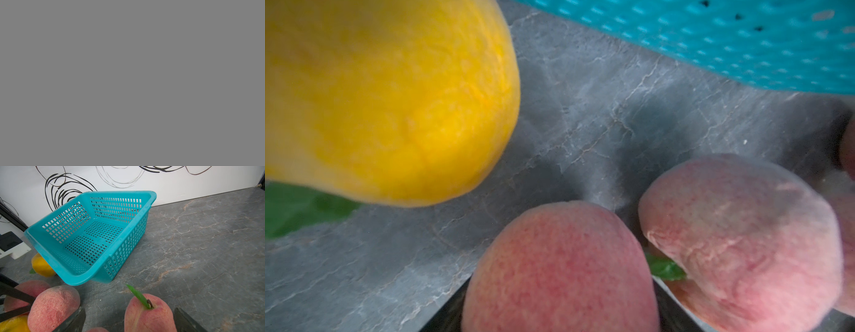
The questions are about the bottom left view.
Prompt: Is the yellow peach at (41, 266) on the left or right of the gripper as seen in the photo? Answer in a sentence.
Response: Compared with the jaws, the yellow peach at (41, 266) is off to the left.

Prompt: Right or left: which way to slide the gripper toward the leafed pink peach at (149, 315)? Answer in a sentence.
Response: The side of the gripper that the leafed pink peach at (149, 315) is on is the right.

Prompt: Along the line the hand is pointing, how far ahead of the fingertips does the yellow peach at (41, 266) lie? Answer in a sentence.
Response: The approach-axis offset between the TCP and the yellow peach at (41, 266) is 14.1 centimetres.

Prompt: Would the jaws have to travel up or down in the wrist-cam image to be aimed directly at the leafed pink peach at (149, 315)? Answer in a sentence.
Response: As shown by the wrist cam, the gripper reaches the leafed pink peach at (149, 315) in aim by moving down.

